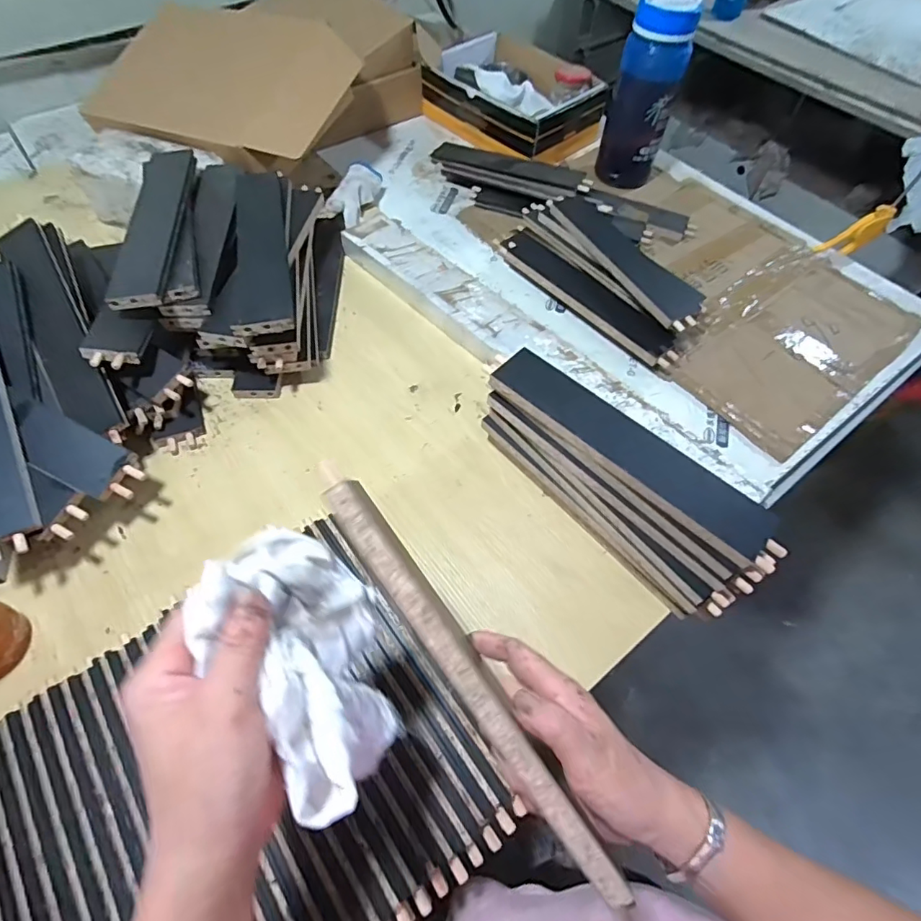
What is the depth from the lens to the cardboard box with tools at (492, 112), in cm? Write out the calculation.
Opposite edges: (444, 49), (587, 129)
Actual size across the line of sight ~ 32.4 cm
Apparent size = sqrt((587 - 444)**2 + (129 - 49)**2) = 164 px
Focal length ~ 510 px
Distance from the camera = focal length * actual size / apparent size = 510 * 32.4 / 164 = 100.8 cm
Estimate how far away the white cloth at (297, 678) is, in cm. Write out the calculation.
Opposite edges: (201, 572), (357, 802)
Actual size across the line of sight ~ 15.3 cm
Apparent size = sqrt((357 - 201)**2 + (802 - 572)**2) = 278 px
Distance from the camera = focal length * actual size / apparent size = 510 * 15.3 / 278 = 28.1 cm
